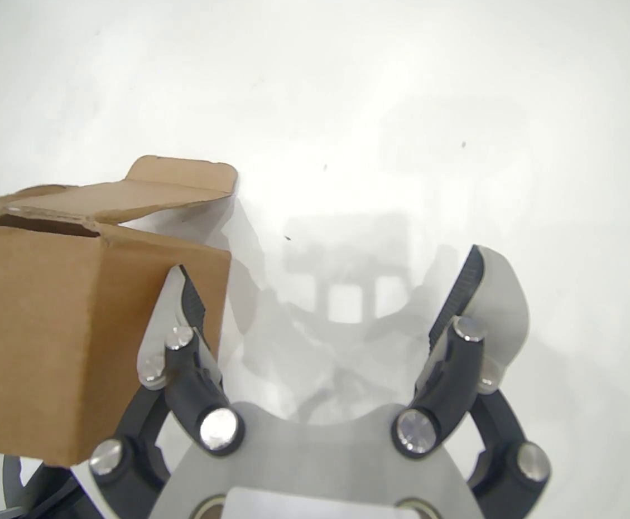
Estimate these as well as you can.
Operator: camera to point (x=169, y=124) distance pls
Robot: ~183 mm
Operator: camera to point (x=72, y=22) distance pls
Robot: ~217 mm
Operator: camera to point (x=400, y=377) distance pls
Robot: ~142 mm
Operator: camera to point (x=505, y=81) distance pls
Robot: ~142 mm
